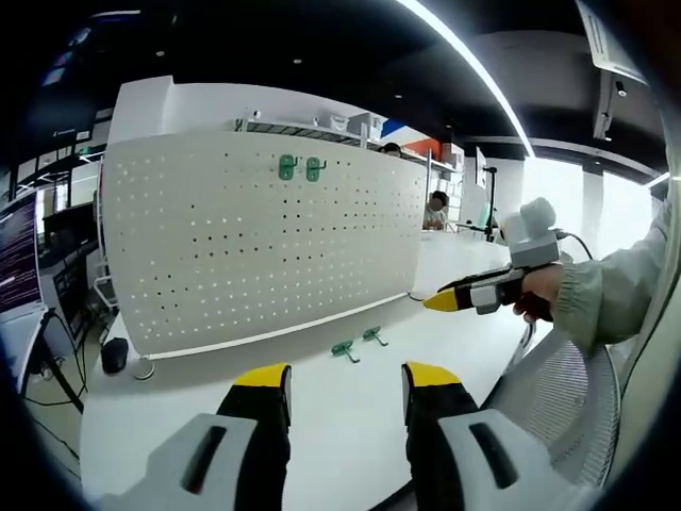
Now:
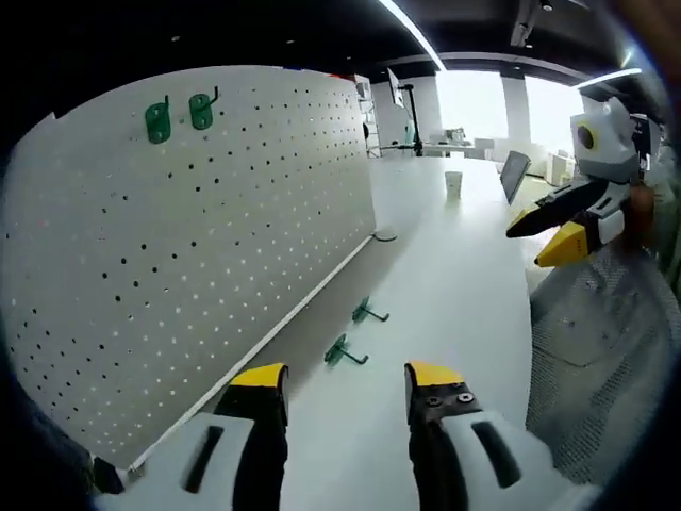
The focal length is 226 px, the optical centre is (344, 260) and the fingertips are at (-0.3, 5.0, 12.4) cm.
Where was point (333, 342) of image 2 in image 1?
[341, 341]
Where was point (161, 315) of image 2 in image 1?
[231, 278]
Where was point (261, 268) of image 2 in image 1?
[306, 281]
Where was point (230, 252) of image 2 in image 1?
[291, 262]
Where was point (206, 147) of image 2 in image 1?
[310, 192]
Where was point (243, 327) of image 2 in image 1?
[277, 313]
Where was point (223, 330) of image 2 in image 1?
[264, 308]
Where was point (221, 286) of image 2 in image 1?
[276, 280]
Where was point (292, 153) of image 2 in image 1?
[363, 213]
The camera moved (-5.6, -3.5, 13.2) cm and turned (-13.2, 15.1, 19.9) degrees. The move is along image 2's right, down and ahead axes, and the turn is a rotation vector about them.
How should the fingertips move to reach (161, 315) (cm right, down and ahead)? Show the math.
Same point in image 1: (231, 278)
Lens distortion: too large to triangulate
Depth by eye ≈ 16.9 cm
Right of the camera ≈ -18.8 cm
Down from the camera ≈ 5.7 cm
Offset = (right, down, depth) − fingertips = (-18.8, 5.7, 16.9) − (-0.3, 5.0, 12.4) = (-18.5, 0.7, 4.5) cm
Between the fingers? no
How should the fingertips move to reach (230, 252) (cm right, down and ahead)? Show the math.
Same point in image 1: (291, 262)
Lens distortion: too large to triangulate
Depth by eye ≈ 23.8 cm
Right of the camera ≈ -13.2 cm
Down from the camera ≈ -0.9 cm
Offset = (right, down, depth) − fingertips = (-13.2, -0.9, 23.8) − (-0.3, 5.0, 12.4) = (-12.9, -5.9, 11.4) cm
Between the fingers? no
